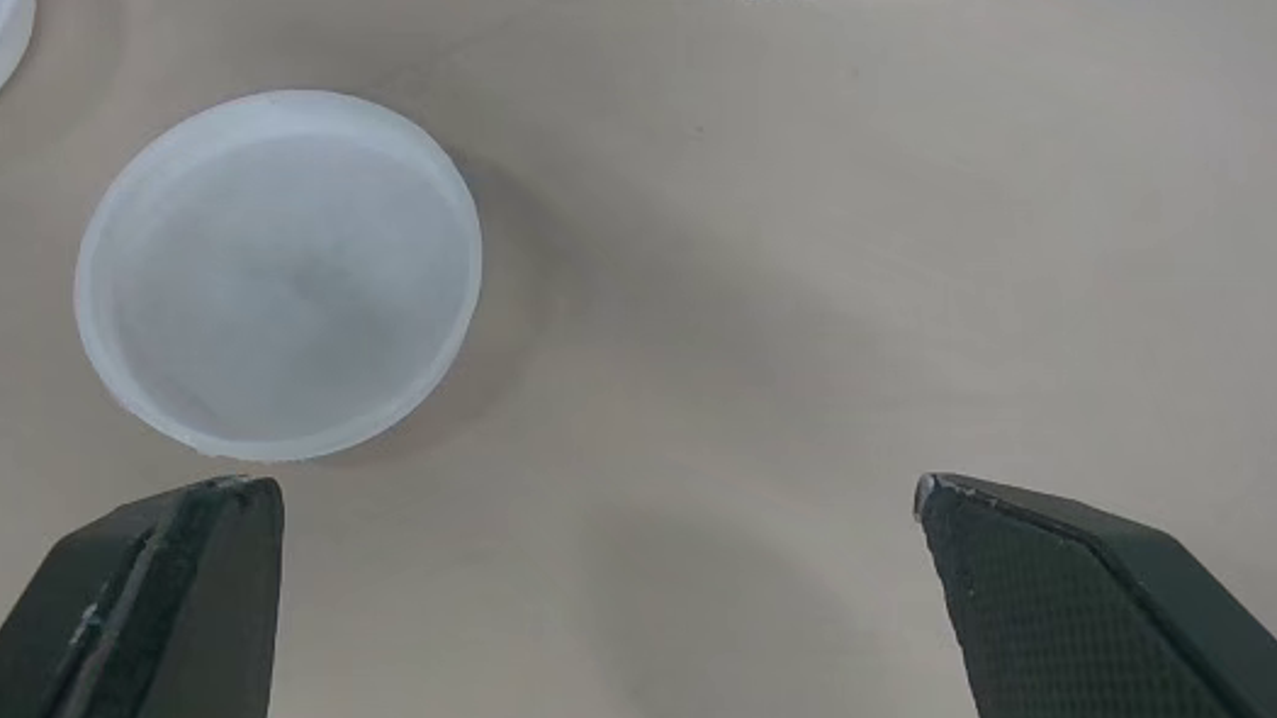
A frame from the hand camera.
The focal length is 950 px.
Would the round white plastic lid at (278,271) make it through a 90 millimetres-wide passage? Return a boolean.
true

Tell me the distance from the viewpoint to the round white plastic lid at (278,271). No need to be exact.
15 centimetres

